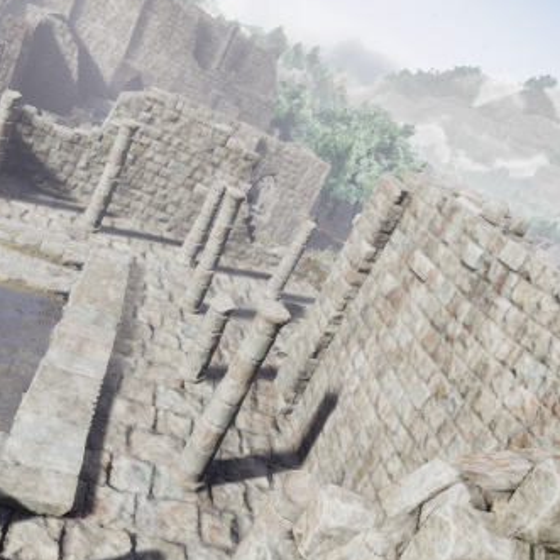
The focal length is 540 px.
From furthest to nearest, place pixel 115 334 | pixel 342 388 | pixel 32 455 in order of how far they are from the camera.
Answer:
pixel 115 334, pixel 342 388, pixel 32 455

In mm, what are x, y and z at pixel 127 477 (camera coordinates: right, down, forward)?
(-2752, 3577, 9967)

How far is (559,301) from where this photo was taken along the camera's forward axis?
754cm

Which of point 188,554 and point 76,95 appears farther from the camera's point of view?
point 76,95

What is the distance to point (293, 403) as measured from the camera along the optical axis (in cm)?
1406

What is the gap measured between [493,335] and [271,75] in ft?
165

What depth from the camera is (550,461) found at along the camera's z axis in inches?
92.4

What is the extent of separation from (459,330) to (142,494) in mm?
6284

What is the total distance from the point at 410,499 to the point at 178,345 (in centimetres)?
1236

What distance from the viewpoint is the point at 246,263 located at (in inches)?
912

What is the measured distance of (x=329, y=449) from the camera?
1166cm

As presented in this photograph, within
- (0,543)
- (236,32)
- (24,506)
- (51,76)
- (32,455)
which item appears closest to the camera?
(0,543)

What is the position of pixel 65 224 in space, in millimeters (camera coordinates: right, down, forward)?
(-7167, -1897, 18258)

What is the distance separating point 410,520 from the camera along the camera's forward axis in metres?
2.68

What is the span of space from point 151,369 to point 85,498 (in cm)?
428

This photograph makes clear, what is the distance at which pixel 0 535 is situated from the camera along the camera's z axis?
7.96 meters

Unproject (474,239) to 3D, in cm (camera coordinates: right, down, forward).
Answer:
(352, -75, 967)

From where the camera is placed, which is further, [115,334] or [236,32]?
[236,32]

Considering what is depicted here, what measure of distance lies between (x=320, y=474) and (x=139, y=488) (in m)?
3.83

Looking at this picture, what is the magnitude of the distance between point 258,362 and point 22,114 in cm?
1477

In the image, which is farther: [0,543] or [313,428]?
[313,428]

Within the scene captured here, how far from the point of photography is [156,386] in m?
12.7

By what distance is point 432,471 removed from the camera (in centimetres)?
284
